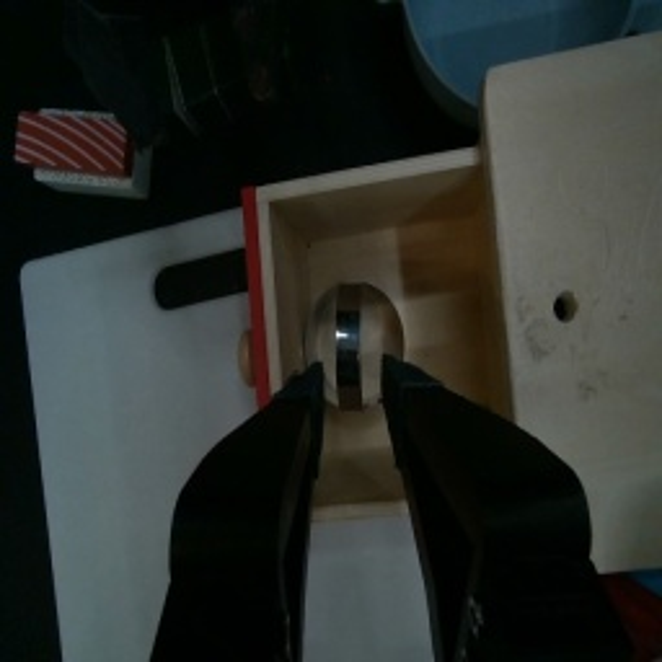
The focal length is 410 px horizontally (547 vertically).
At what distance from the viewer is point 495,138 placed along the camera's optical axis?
163 millimetres

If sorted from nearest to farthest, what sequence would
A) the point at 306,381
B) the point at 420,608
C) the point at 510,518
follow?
the point at 510,518 < the point at 306,381 < the point at 420,608

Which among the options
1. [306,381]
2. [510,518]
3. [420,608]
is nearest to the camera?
[510,518]

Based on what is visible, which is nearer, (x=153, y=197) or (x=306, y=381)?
(x=306, y=381)

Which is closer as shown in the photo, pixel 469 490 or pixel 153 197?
pixel 469 490

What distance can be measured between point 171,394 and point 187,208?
97mm

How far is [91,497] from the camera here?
0.285 metres

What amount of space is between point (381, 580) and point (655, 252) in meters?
0.204

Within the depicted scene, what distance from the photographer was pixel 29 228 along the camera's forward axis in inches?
11.41

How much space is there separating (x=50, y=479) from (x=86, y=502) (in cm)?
3.0

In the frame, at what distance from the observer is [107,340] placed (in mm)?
286

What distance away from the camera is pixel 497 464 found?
0.078m

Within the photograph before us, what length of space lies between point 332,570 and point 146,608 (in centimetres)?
13.3

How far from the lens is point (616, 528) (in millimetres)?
154

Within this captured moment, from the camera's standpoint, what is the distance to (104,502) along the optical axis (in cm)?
28.4

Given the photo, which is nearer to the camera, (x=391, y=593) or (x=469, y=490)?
(x=469, y=490)

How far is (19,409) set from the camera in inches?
11.51

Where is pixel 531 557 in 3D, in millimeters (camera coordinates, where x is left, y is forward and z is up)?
(-36, 71, -30)

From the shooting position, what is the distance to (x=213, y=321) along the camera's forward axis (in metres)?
0.277

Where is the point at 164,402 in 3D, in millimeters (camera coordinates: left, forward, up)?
(116, 281, -37)

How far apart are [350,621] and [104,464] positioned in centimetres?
18.9

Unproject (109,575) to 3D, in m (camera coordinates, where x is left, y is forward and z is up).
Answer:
(0.156, 0.282, -0.129)
